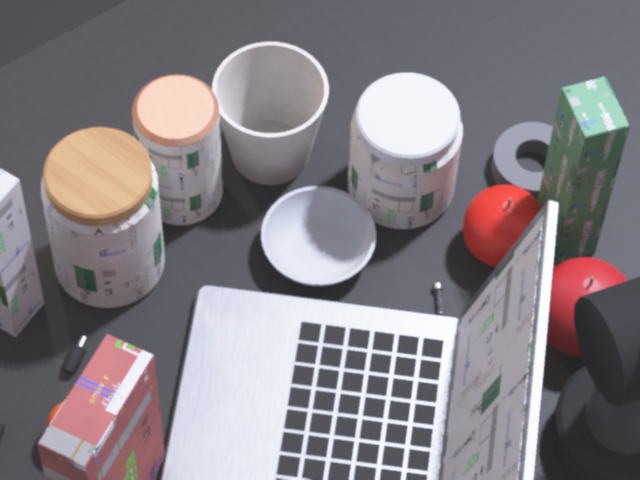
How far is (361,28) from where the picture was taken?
170.1 cm

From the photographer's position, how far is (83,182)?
1455 millimetres

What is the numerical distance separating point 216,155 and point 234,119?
85mm

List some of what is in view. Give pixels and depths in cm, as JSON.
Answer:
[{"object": "plug", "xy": [75, 356], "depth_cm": 151.8}, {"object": "jar", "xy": [103, 217], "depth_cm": 144.2}]

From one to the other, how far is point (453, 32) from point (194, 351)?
0.380m

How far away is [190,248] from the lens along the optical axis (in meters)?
1.584

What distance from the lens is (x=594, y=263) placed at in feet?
4.950

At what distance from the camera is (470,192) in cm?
161.7

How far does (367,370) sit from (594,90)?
0.898 ft

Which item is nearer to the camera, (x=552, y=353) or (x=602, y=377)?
(x=602, y=377)

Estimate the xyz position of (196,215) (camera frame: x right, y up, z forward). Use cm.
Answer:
(-9.8, 1.9, 158.2)

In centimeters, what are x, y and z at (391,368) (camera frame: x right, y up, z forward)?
(5.5, -9.8, 151.9)

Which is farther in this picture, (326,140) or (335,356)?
(326,140)

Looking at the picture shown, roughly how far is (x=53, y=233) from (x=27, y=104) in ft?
0.665

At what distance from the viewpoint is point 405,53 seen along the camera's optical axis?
1.688 meters

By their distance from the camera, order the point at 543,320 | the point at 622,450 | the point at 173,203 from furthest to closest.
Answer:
the point at 173,203, the point at 622,450, the point at 543,320

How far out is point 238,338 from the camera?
5.018ft

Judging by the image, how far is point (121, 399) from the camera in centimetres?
133.0
